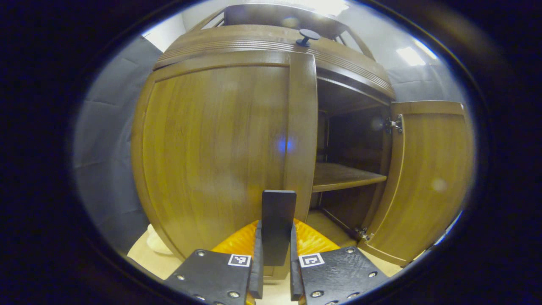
A string stretched from pixel <184, 123> to pixel <292, 148> would measure 0.137 metres.
A string stretched from pixel <255, 214> to pixel <365, 153> would measure 0.389 metres.
A string stretched from pixel <214, 204> to pixel <331, 228> would measure 0.483 metres.
Judging by eye, pixel <255, 214> is 0.162 metres from the camera.
